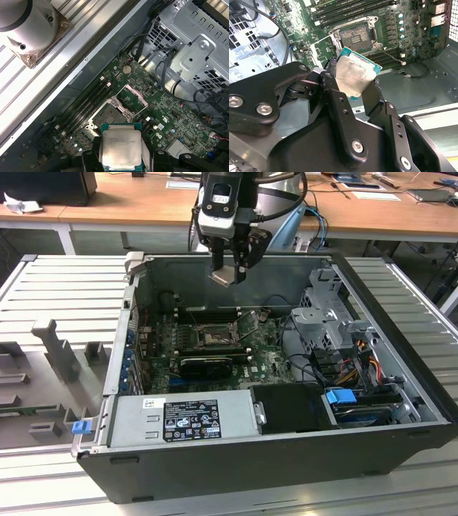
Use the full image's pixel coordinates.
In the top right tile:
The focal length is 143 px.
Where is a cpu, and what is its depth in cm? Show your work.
Pixel: (354, 71)
Endpoints: (336, 65), (369, 84)
Apparent span = sqrt((369 - 336)^2 + (84 - 65)^2) = 38 px
Physical span: about 4.1 cm
Depth = focal length * physical span / apparent span = 143 * 4.1 / 38 = 15.4 cm
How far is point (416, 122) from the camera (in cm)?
11.1
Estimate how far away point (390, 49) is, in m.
0.309
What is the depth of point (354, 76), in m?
0.146
